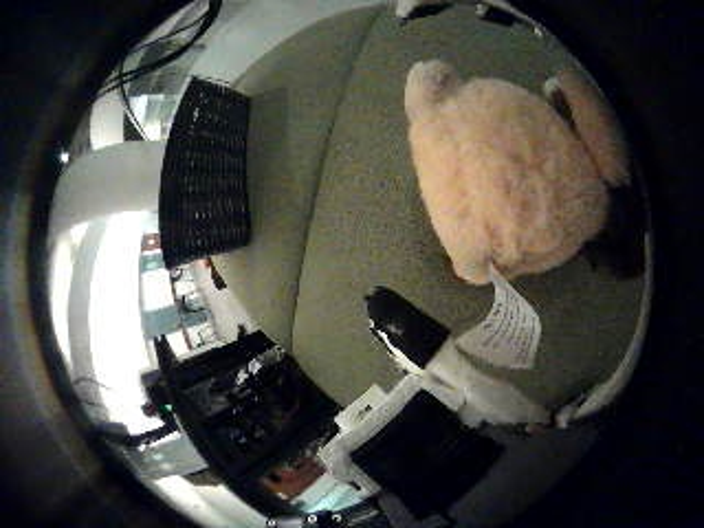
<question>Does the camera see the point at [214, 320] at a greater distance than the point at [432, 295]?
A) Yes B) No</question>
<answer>A</answer>
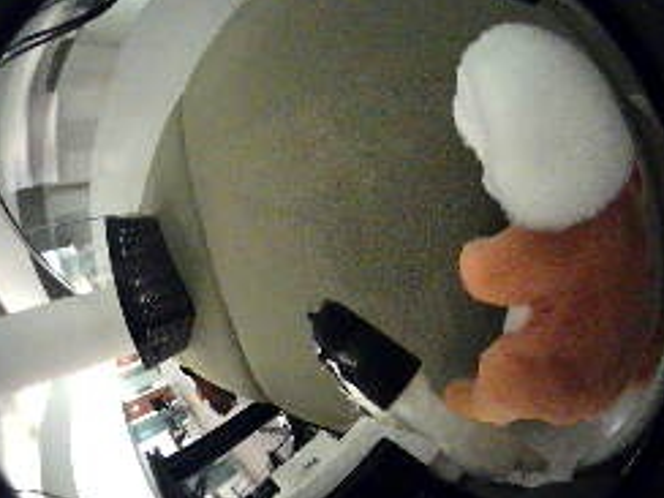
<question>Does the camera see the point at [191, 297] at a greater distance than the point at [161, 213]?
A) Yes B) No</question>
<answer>B</answer>
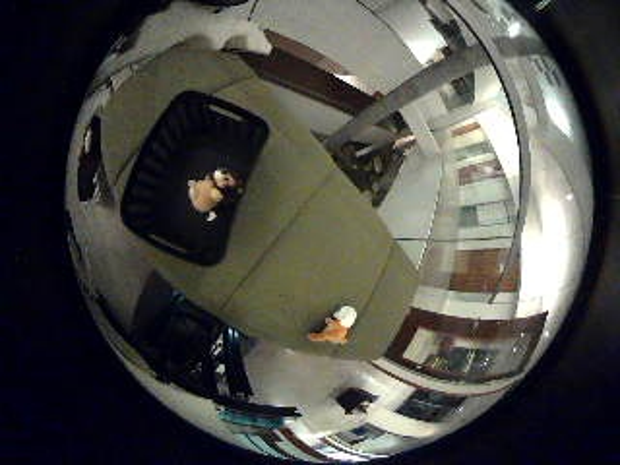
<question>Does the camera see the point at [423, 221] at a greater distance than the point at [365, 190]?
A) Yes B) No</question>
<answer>B</answer>
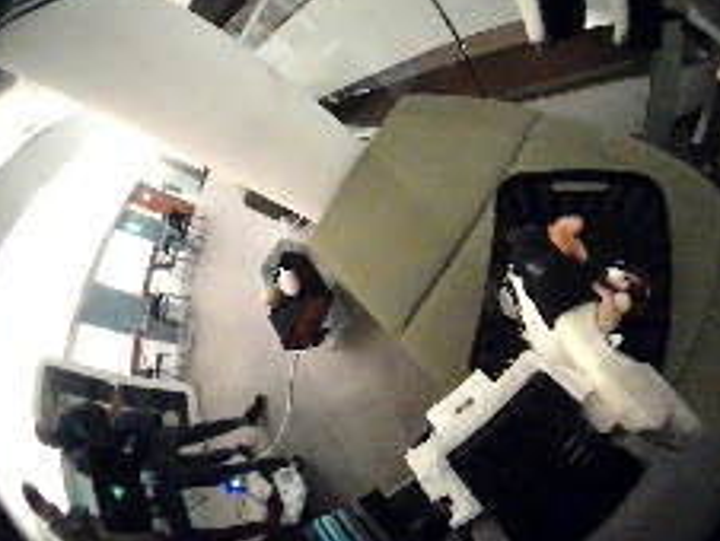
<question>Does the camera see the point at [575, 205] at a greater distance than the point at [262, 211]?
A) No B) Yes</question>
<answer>A</answer>
